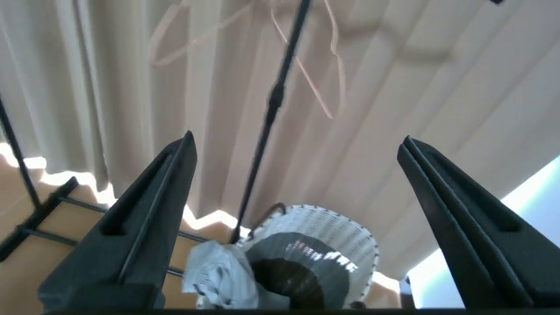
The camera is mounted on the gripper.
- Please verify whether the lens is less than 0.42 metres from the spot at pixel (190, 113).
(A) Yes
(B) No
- B
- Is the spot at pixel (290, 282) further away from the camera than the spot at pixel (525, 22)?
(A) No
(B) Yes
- B
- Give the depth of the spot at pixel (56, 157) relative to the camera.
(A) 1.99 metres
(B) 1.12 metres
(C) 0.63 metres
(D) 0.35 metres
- B
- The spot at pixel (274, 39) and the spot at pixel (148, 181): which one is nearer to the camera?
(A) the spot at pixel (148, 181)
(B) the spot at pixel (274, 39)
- A
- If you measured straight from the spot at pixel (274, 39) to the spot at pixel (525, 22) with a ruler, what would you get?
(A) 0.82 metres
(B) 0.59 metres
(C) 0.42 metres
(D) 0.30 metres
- B
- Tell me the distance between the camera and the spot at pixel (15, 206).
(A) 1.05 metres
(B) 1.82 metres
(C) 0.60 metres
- A
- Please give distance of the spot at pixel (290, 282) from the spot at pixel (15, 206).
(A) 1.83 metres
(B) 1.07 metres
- B
